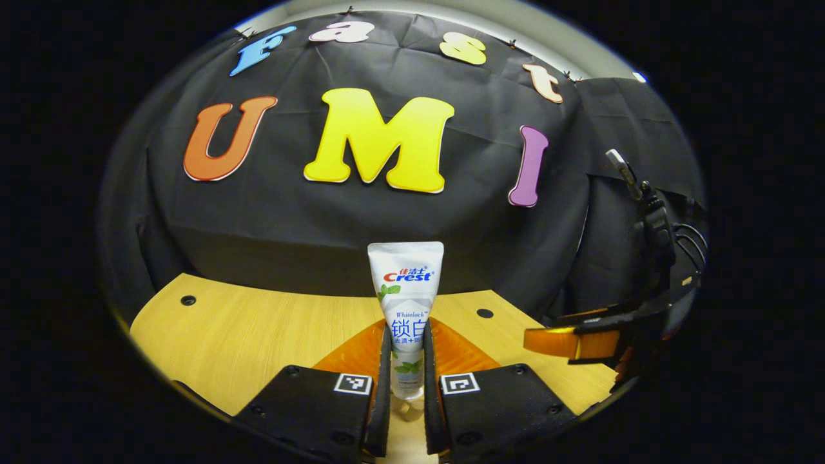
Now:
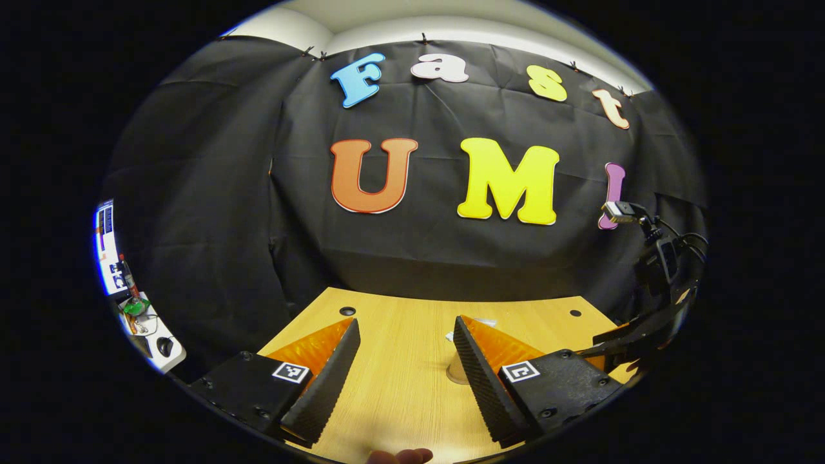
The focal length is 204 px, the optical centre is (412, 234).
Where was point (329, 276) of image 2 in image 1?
[184, 260]
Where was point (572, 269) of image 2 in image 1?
[472, 253]
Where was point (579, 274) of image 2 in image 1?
[487, 262]
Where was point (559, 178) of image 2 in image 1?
[451, 135]
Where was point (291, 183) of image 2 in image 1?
[162, 156]
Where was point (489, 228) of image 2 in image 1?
[347, 196]
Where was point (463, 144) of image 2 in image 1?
[325, 95]
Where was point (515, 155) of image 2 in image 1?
[392, 106]
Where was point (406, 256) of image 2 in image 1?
[243, 234]
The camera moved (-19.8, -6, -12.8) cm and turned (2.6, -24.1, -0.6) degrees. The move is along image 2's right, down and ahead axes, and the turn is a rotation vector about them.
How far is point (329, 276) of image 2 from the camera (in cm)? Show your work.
In image 1: (184, 260)
Lens distortion: too large to triangulate
Estimated depth: about 64.6 cm
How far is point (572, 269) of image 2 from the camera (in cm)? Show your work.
In image 1: (472, 253)
Lens distortion: too large to triangulate
Estimated depth: about 56.9 cm
